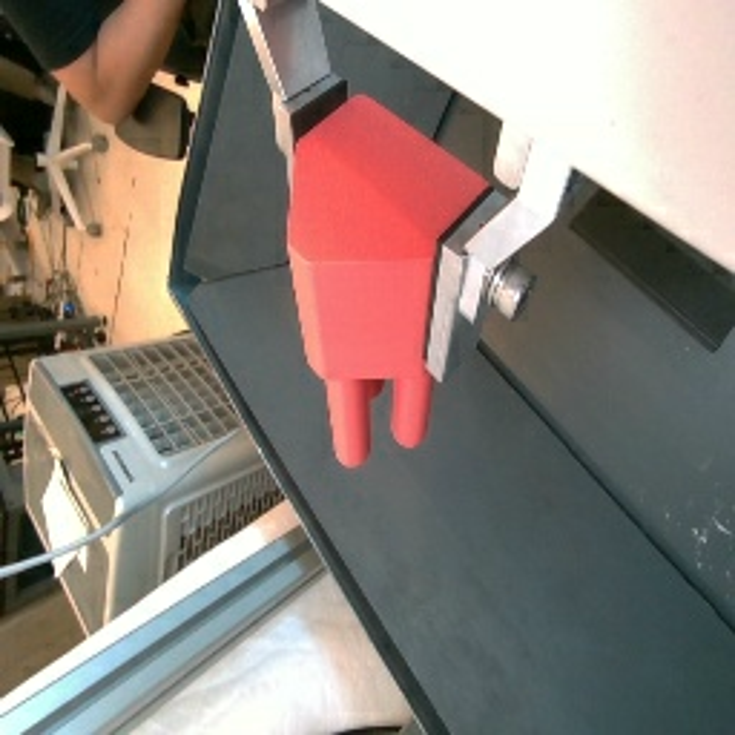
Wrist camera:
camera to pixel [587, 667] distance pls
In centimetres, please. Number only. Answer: 34.2
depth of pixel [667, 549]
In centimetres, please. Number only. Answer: 36.6
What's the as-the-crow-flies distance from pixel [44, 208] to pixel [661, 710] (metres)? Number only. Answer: 3.478
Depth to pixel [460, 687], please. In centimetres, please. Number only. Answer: 35.0
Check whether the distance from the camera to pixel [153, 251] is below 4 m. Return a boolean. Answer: True
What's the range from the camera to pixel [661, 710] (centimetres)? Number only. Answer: 32.8
